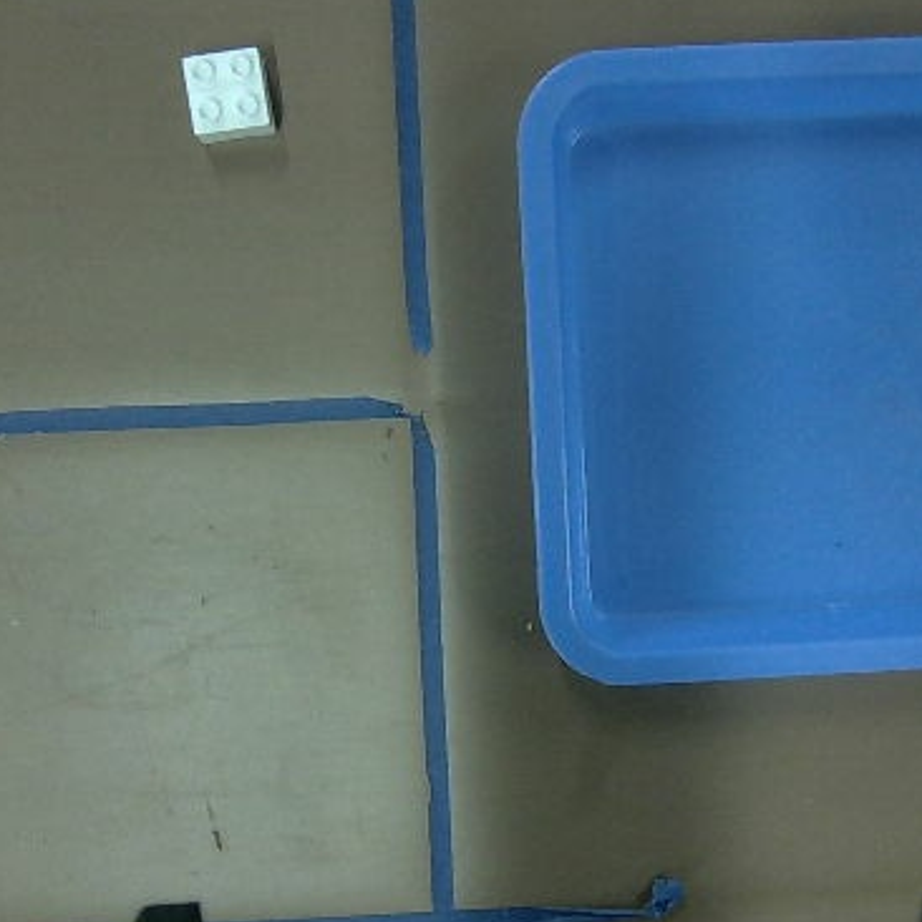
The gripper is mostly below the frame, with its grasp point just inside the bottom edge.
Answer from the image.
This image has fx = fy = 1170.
sideways alignment to the small white square plastic brick = left 12.0 centimetres
axial distance tip to the small white square plastic brick = 35.5 centimetres
